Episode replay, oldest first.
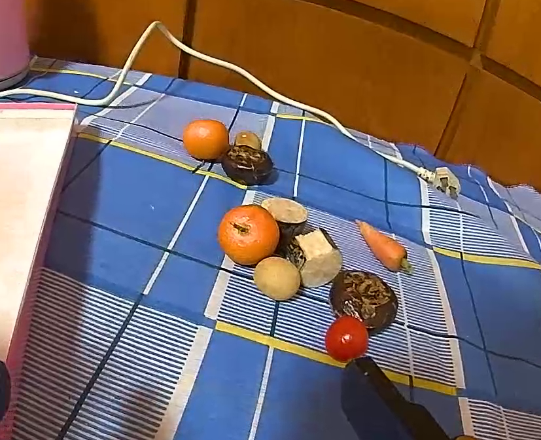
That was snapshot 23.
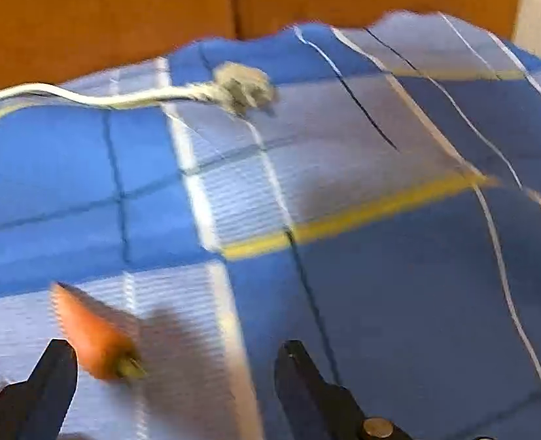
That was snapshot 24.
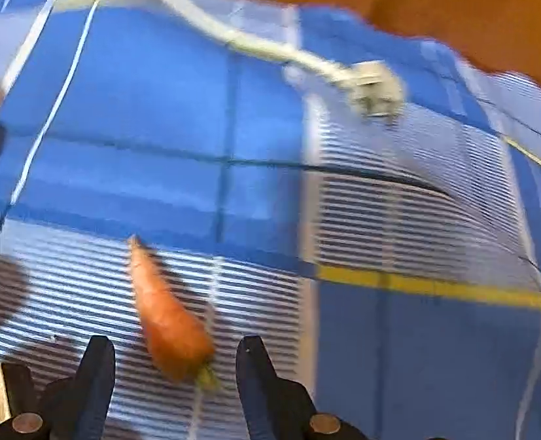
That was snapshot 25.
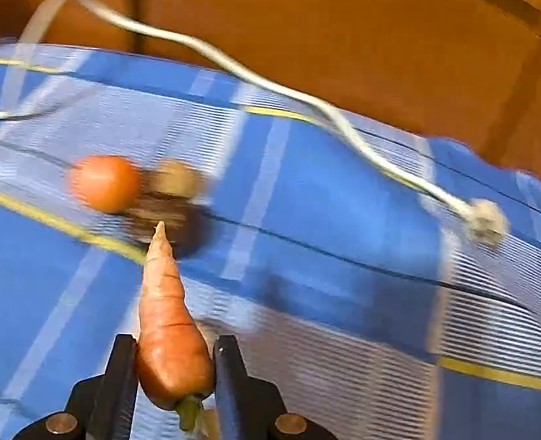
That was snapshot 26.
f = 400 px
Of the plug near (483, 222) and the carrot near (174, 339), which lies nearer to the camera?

the carrot

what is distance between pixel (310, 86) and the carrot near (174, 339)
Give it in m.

approximately 0.319 m

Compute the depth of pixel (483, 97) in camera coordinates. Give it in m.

approximately 0.340 m

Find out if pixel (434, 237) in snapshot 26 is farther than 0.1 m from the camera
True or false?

true

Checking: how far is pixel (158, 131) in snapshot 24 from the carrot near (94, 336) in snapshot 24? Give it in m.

approximately 0.120 m

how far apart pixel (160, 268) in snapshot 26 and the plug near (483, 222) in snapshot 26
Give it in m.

approximately 0.249 m

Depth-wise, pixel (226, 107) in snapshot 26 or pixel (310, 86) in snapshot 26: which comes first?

pixel (226, 107) in snapshot 26

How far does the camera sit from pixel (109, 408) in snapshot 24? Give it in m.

approximately 0.134 m

